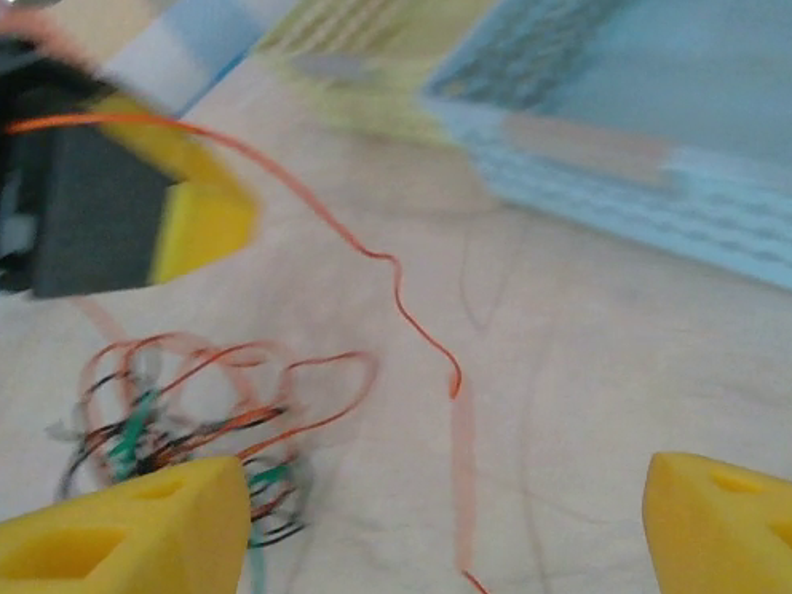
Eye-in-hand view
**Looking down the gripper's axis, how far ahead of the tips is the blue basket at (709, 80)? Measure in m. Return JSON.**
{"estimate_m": 0.287}

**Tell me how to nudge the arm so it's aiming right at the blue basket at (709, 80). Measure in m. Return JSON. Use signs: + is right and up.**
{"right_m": 0.150, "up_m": 0.004}

